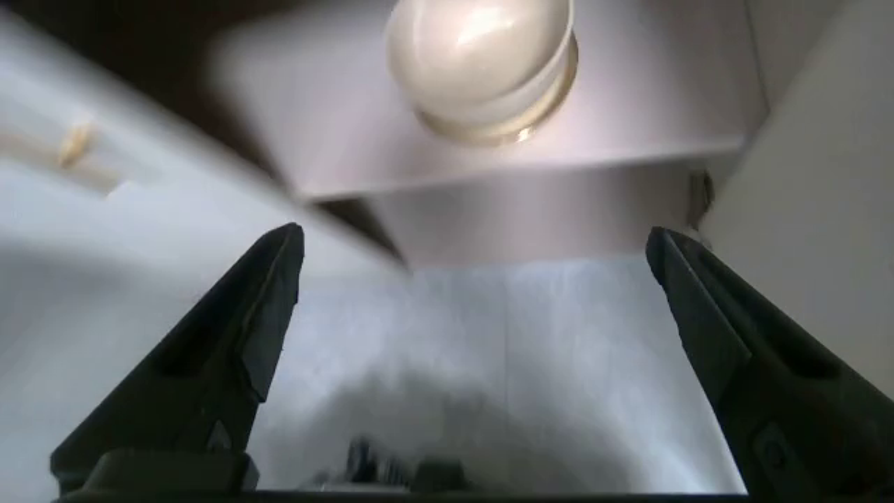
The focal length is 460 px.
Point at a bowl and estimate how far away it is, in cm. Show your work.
Location: (479, 60)
Opposite edges: (390, 68), (567, 68)
Apparent span = 567 - 390 = 177 px
Real span ≈ 14.2 cm
Distance = focal length × real span / apparent span = 460 × 14.2 / 177 = 36.9 cm
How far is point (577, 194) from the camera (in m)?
0.66
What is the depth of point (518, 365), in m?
0.74
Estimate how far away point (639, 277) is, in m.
0.72
